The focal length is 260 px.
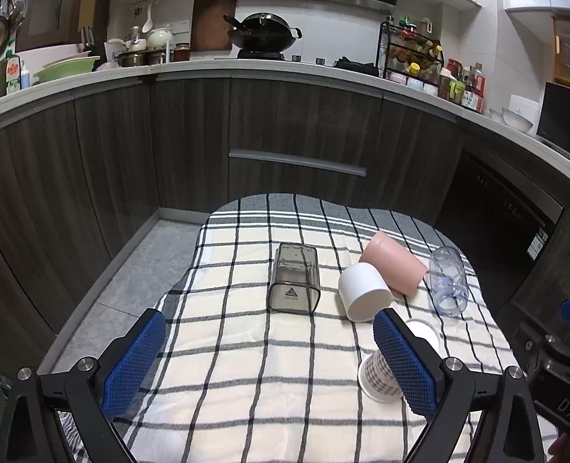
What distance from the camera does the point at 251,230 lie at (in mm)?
493

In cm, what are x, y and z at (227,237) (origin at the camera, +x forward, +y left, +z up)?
(46.7, 10.7, -1.0)

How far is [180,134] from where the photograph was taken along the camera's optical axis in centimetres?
101.5

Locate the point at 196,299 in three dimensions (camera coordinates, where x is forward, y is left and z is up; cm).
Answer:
(33.9, 12.6, -9.6)

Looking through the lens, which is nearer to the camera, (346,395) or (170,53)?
(346,395)

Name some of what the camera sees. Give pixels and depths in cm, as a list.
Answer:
- floor [135,272]: 97.8 cm

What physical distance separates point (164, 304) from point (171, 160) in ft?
3.142

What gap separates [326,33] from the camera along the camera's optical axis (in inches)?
44.87

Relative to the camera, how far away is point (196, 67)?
82.1cm

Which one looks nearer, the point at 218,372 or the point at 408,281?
the point at 218,372

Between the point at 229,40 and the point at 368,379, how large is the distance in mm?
1667

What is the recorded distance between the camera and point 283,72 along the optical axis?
0.838 m

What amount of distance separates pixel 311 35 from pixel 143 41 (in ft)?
3.328

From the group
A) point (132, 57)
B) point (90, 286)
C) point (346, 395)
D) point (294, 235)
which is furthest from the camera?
point (132, 57)

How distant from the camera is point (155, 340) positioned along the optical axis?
88mm

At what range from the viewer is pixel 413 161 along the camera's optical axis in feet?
3.217

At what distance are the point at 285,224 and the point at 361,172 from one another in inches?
25.86

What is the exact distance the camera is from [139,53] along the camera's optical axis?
42.58 inches
